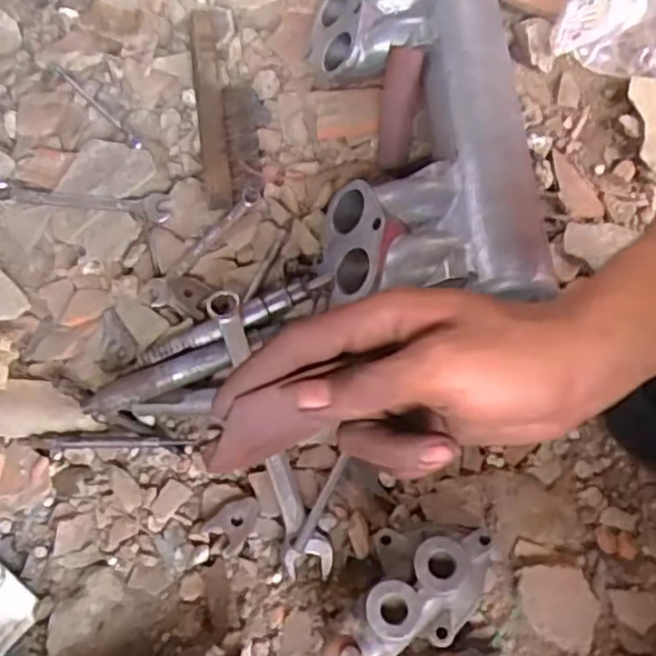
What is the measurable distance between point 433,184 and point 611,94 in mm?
244

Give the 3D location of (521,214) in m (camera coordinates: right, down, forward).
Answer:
(0.139, -0.082, 0.522)

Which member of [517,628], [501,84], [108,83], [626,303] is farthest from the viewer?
[108,83]

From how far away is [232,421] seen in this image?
11.74 inches

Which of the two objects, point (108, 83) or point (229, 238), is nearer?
point (229, 238)

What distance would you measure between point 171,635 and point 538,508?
257mm

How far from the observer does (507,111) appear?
1.863ft

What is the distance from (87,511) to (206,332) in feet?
0.487

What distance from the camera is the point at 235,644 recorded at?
424 millimetres

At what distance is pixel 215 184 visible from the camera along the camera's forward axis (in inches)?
23.03

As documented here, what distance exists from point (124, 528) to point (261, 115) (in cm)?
37.0

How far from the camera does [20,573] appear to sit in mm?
486

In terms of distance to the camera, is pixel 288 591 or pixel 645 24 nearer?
pixel 288 591

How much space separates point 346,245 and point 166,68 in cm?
27.5

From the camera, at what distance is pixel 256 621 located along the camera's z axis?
1.552 feet

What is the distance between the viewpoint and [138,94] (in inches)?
25.91

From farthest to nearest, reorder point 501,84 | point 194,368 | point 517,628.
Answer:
point 501,84 → point 194,368 → point 517,628

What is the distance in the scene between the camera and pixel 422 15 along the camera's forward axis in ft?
1.982

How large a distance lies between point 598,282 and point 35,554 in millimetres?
401

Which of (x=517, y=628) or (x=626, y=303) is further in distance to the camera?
(x=517, y=628)

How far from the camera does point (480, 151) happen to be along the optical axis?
21.47 inches

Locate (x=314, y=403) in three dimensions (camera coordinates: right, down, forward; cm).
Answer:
(-0.5, 3.1, 29.4)

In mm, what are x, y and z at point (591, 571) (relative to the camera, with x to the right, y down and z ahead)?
(173, 159, 483)
